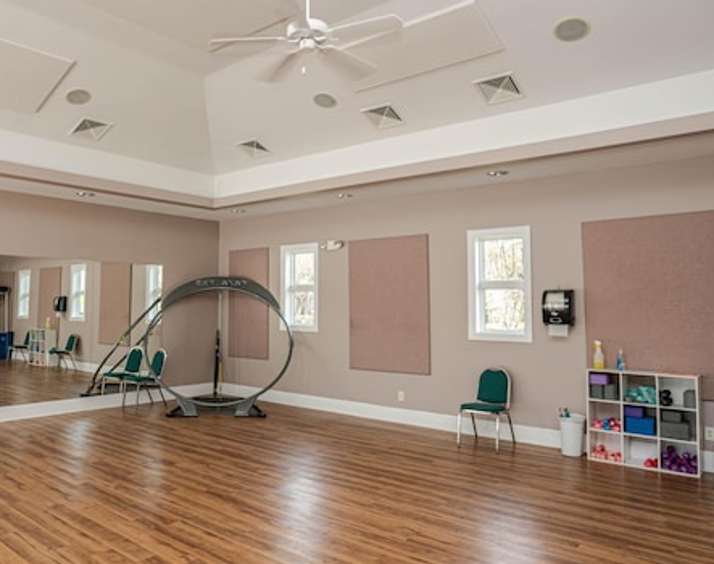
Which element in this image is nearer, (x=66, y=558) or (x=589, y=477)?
(x=66, y=558)

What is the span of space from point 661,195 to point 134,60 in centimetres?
543

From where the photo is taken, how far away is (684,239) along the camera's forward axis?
17.1 feet

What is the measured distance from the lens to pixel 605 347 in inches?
219

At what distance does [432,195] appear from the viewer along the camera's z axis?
6882 millimetres

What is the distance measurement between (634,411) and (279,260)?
17.6 feet

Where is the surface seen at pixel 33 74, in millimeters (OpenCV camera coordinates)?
(-3126, -1987, 5171)

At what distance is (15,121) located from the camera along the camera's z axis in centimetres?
581

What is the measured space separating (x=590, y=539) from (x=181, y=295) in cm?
657

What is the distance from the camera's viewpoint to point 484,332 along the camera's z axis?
6374mm

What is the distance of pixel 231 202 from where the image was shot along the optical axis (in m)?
7.74

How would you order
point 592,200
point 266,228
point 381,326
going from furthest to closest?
point 266,228, point 381,326, point 592,200

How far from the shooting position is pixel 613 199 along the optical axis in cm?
562

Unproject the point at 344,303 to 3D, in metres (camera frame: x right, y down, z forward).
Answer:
(-0.19, 0.33, 7.61)

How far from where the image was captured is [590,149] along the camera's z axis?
16.0 ft

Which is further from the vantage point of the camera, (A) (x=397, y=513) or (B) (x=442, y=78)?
(B) (x=442, y=78)

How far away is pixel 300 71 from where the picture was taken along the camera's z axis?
17.7ft

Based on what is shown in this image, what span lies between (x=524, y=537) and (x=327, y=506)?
145cm

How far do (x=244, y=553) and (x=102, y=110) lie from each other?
500cm

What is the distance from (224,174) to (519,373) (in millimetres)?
5019

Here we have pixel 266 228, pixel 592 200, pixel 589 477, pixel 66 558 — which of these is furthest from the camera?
pixel 266 228

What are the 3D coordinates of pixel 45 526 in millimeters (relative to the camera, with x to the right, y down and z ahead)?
(-2164, 1703, 3570)

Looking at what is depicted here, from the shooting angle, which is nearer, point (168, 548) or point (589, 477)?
point (168, 548)
